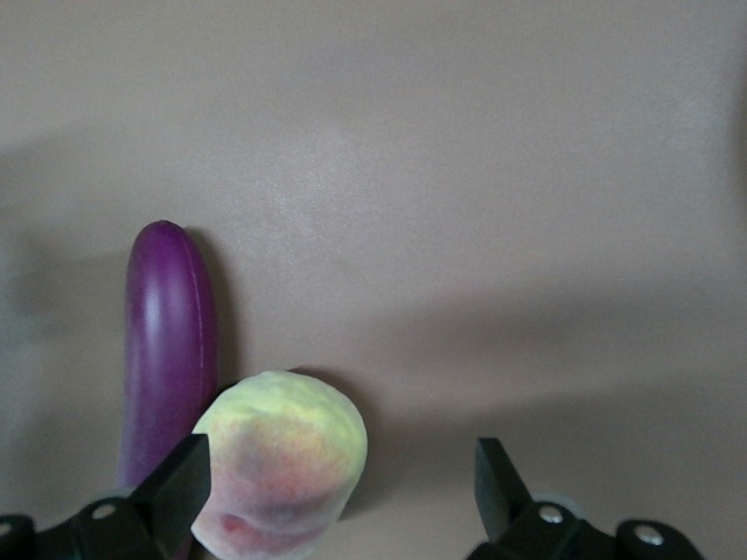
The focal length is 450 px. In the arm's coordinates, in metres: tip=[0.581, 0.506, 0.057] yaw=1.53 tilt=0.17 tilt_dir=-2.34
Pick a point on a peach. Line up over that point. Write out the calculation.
Peach: pixel (288, 443)
Spot straight below the gripper: (355, 428)
Gap right in the picture ≈ -0.021 m
Gap up in the picture ≈ 0.000 m
Picture right, in the arm's axes = (cos(yaw), sin(yaw)) = (cos(1.53), sin(1.53)) = (0.041, 0.999)
Picture up, in the arm's axes = (-sin(yaw), cos(yaw)) = (-0.999, 0.041)
Move = gap right × picture right + gap up × picture up = -0.021 × (0.041, 0.999) + 0.000 × (-0.999, 0.041) = (-0.001, -0.021) m
Target = tip + move = (0.581, 0.506) + (-0.001, -0.021) = (0.580, 0.485) m
Length of the move = √((-0.001)² + (-0.021)²) = 0.021 m
Lined up already (within 0.02 m)? 0.021 ≥ 0.02, so no
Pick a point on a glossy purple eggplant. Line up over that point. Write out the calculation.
Glossy purple eggplant: pixel (172, 337)
Spot straight below the gripper: (355, 428)
Gap right in the picture ≈ -0.082 m
Gap up in the picture ≈ 0.036 m
Picture right, in the arm's axes = (cos(yaw), sin(yaw)) = (cos(1.53), sin(1.53)) = (0.041, 0.999)
Picture up, in the arm's axes = (-sin(yaw), cos(yaw)) = (-0.999, 0.041)
Move = gap right × picture right + gap up × picture up = -0.082 × (0.041, 0.999) + 0.036 × (-0.999, 0.041) = (-0.039, -0.080) m
Target = tip + move = (0.581, 0.506) + (-0.039, -0.080) = (0.542, 0.426) m
Length of the move = √((-0.039)² + (-0.080)²) = 0.089 m
Lined up already (within 0.02 m)? 0.089 ≥ 0.02, so no
